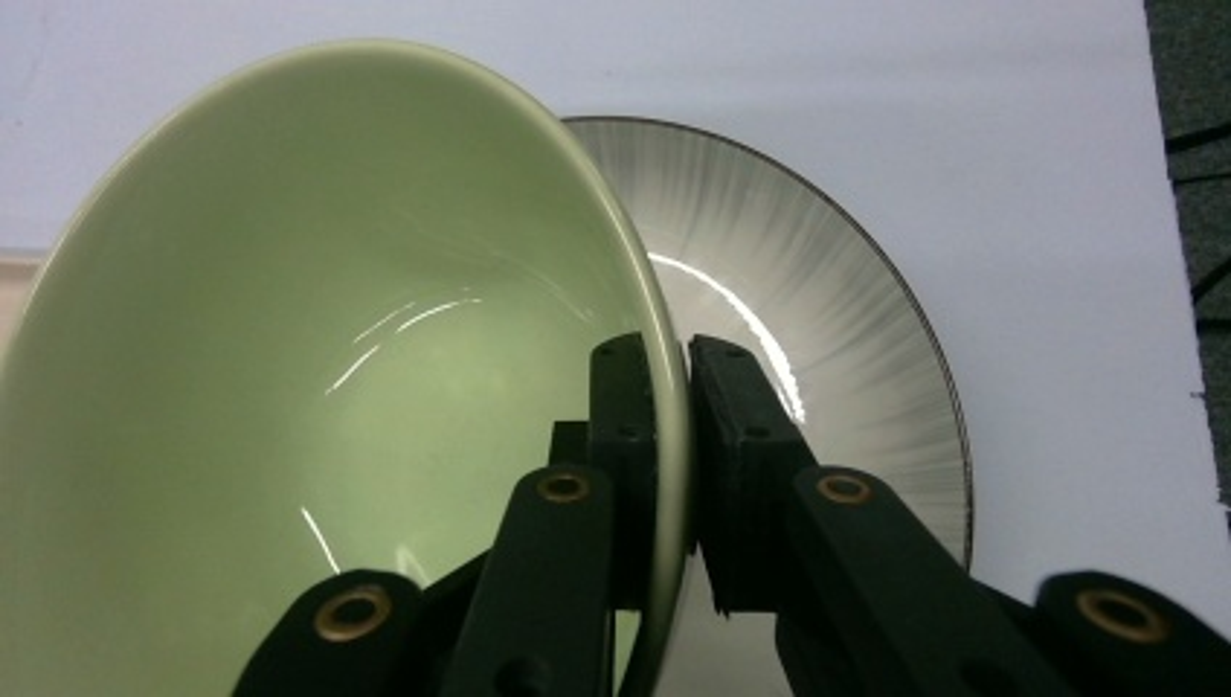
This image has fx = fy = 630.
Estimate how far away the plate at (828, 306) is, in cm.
14.3
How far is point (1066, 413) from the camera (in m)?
0.141
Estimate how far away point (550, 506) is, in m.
0.065
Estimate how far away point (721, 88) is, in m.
0.191
